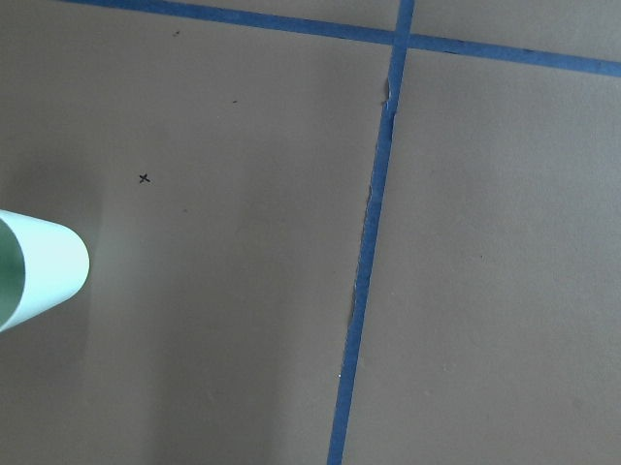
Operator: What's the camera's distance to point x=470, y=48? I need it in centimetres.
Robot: Around 31.4 centimetres
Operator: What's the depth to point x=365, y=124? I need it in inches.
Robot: Around 12.5 inches
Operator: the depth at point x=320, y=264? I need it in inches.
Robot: Around 12.5 inches
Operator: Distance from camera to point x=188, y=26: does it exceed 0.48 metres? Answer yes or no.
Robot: No
